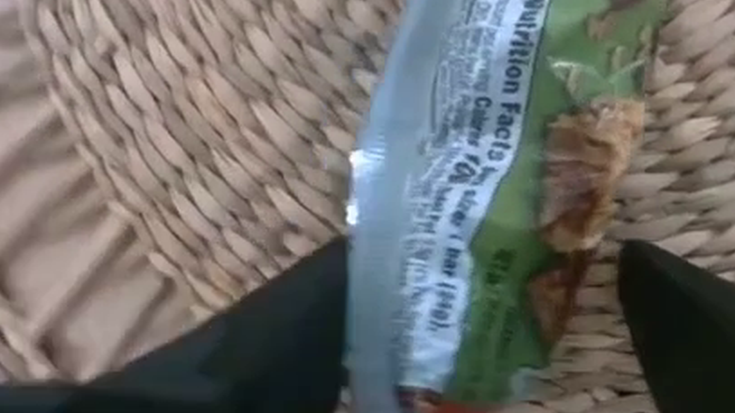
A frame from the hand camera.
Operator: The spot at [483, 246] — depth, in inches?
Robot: 3.5 in.
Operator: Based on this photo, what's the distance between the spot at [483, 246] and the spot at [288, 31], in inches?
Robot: 2.1 in.
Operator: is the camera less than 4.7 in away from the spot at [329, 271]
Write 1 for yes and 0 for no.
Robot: 1
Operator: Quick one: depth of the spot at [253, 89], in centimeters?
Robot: 10.9 cm.
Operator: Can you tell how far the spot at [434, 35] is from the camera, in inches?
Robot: 3.6 in.
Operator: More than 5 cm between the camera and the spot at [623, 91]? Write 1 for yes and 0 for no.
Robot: 1
